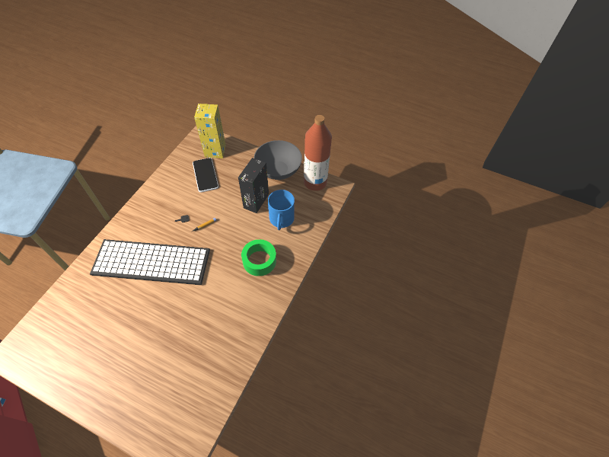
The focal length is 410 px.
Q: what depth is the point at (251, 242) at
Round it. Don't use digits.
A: One hundred thirty-four centimetres
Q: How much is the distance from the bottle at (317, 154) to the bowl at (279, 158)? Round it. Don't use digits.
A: Twenty-seven centimetres
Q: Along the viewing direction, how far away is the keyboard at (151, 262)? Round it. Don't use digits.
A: One hundred thirty-three centimetres
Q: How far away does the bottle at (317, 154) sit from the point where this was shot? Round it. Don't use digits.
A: One hundred thirty-six centimetres
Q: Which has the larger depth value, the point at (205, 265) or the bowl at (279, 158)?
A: The bowl at (279, 158)
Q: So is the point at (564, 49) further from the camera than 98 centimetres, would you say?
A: Yes
